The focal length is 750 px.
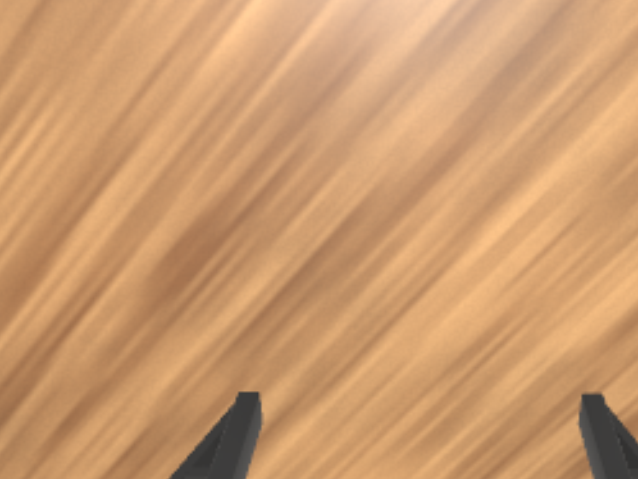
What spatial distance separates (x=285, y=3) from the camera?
0.157 meters

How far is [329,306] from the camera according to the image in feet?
0.610

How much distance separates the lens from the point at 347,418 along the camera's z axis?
0.200m

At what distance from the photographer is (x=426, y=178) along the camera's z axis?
0.171 meters

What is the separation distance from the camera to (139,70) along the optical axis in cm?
16.5

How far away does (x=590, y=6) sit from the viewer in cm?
15.2

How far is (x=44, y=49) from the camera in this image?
0.165 meters

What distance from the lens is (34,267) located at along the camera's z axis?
186 mm
